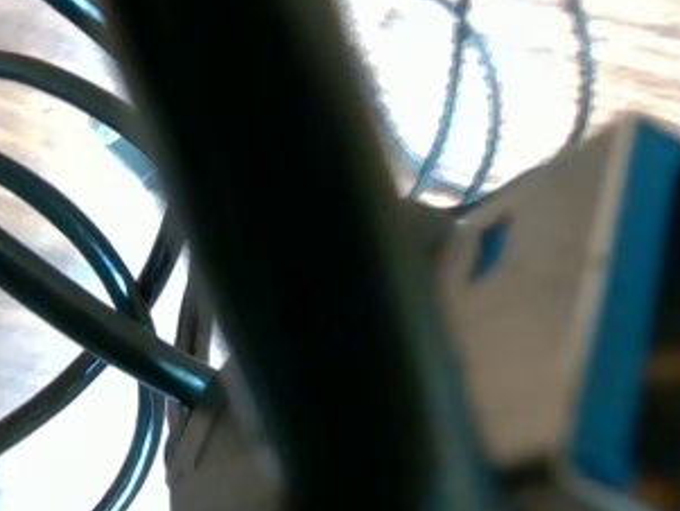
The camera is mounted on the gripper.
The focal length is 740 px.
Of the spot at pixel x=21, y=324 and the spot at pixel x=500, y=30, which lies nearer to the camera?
the spot at pixel x=21, y=324

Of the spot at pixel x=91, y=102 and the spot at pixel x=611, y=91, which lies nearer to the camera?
the spot at pixel x=91, y=102

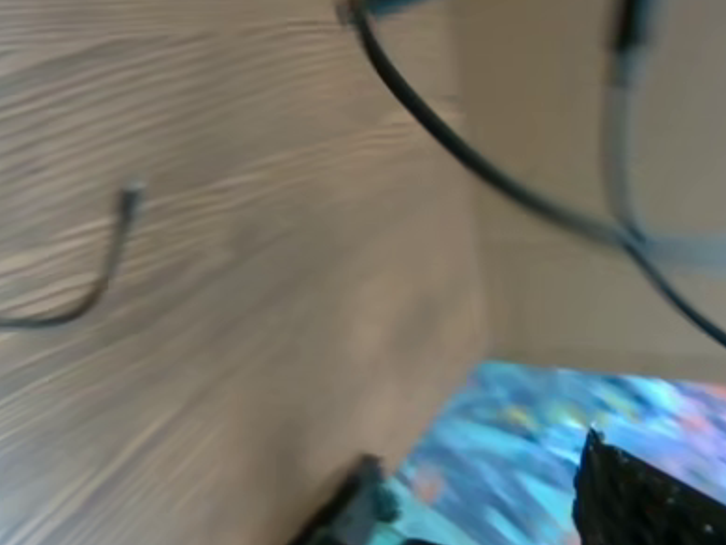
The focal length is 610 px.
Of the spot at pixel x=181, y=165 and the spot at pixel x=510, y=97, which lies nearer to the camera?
the spot at pixel x=181, y=165

